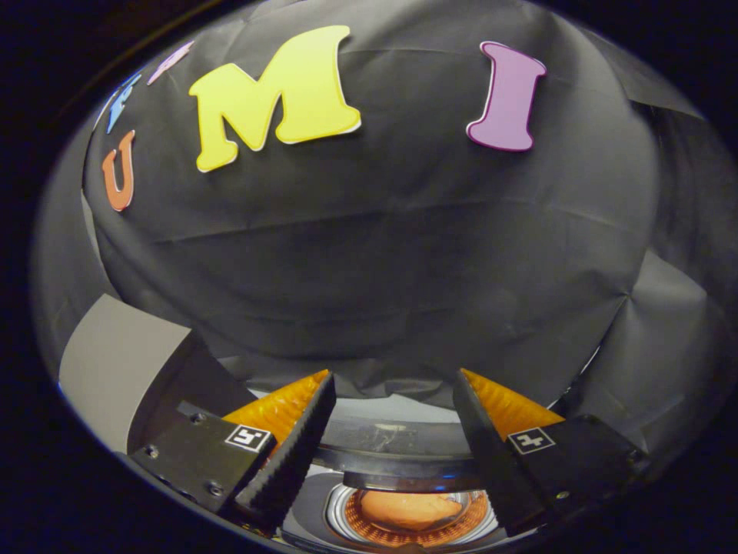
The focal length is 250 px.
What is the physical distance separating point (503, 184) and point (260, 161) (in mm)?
476

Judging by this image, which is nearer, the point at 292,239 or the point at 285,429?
the point at 285,429

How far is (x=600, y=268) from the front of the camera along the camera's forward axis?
32.9cm

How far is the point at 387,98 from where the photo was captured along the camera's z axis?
0.309m

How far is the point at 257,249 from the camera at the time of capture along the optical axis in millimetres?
552

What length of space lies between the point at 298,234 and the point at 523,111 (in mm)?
537

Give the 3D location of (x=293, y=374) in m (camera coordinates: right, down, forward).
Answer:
(-0.359, 0.502, 1.014)

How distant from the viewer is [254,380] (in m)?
1.076

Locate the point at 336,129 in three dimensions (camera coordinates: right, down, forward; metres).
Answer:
(-0.066, -0.289, 0.351)

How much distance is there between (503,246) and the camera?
0.477 metres

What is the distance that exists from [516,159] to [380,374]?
37.80 inches

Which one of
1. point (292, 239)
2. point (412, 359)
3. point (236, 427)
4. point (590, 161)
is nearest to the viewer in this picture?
point (236, 427)

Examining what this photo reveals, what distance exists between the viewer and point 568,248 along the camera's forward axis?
0.378 m

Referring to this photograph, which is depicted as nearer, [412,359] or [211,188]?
[211,188]

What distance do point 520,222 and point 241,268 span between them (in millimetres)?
682

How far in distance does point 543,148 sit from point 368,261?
469 mm

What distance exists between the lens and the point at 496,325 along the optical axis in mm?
603

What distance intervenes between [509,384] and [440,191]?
70.6 cm

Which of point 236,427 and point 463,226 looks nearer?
point 236,427

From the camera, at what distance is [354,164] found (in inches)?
15.88

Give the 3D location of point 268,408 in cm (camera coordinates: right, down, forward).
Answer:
(-5.3, 7.4, 10.0)

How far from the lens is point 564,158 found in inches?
11.70

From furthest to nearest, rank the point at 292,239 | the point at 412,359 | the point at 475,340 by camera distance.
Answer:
the point at 412,359 > the point at 475,340 > the point at 292,239
